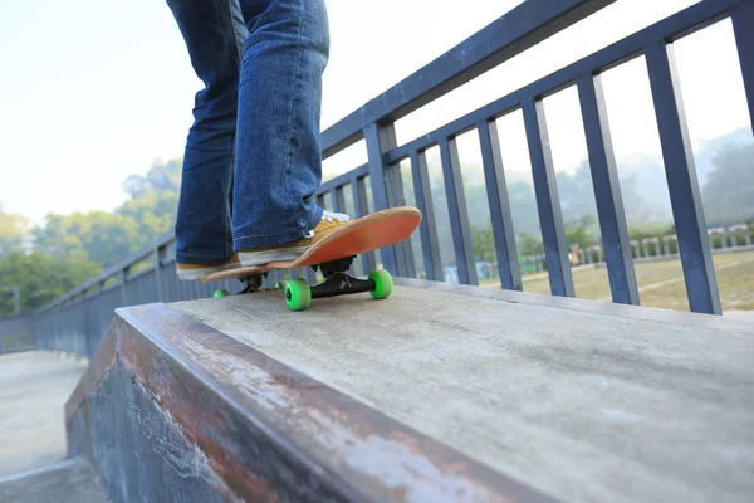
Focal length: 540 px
(1) I'd like the distance from the camera to the skateboard truck at (x=336, y=284).
(A) 1.116 m (B) 4.970 m (C) 10.485 m (D) 2.355 m
Solution: (A) 1.116 m
(2) Measure how far point (x=267, y=87) and the sneaker at (x=294, y=245) are from each other.
(A) 1.730 m (B) 0.528 m (C) 0.291 m (D) 0.955 m
Solution: (C) 0.291 m
(3) how about the sneaker at (x=294, y=245), is it farther than 1.3 m from the camera
(A) Yes (B) No
Solution: (B) No
(4) How far away does point (x=244, y=209) sit from the point where this was shot?
(A) 0.985 m (B) 0.332 m (C) 1.696 m (D) 0.572 m
Solution: (A) 0.985 m
(5) Less than 2 m between the lens and point (x=313, y=58)?
(A) No (B) Yes
Solution: (B) Yes
(6) Estimate the distance that separates the skateboard truck at (x=336, y=284) and point (x=290, y=215).
(A) 0.733 m (B) 0.388 m (C) 0.206 m
Solution: (C) 0.206 m
(7) Tell me the distance between the camera and point (x=290, y=215).
(A) 1.705 m (B) 0.978 m
Solution: (B) 0.978 m
(8) Tell me if point (x=267, y=87) is beyond 0.5 m from the camera.
(A) No (B) Yes
Solution: (B) Yes
